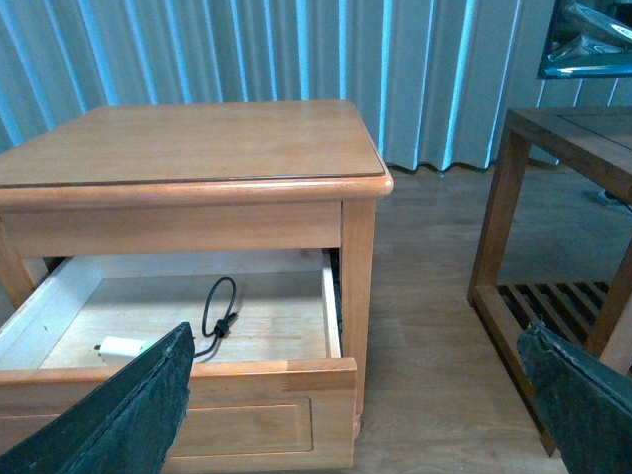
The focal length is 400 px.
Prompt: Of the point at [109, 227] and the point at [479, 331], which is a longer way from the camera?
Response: point at [479, 331]

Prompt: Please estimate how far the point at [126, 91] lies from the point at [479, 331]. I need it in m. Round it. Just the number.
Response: 1.44

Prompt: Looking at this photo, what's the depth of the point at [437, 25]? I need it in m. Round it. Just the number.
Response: 1.39

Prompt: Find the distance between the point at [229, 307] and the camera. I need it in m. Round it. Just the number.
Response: 0.51

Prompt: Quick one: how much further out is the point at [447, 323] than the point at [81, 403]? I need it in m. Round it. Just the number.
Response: 0.83

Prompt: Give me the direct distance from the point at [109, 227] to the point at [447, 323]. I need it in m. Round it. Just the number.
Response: 0.74

